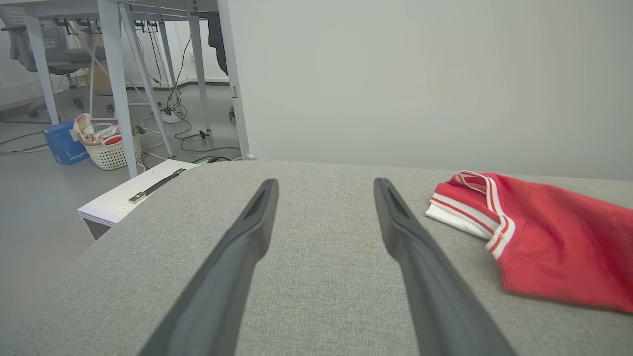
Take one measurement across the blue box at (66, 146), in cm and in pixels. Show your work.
Physical size: about 21.1 cm
Edges: (56, 124), (74, 163)
Size in pixels = sqrt((74 - 56)^2 + (163 - 124)^2) = 43 px
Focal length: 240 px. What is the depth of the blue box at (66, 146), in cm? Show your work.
Depth = focal length * physical size / size in pixels = 240 * 21.1 / 43 = 117.8 cm
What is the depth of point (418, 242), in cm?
7.2
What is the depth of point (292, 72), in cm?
62.6
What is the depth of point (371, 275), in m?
0.246
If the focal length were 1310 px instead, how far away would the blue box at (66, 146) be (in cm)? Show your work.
Depth = focal length * physical size / size in pixels = 1310 * 21.1 / 43 = 642.8 cm
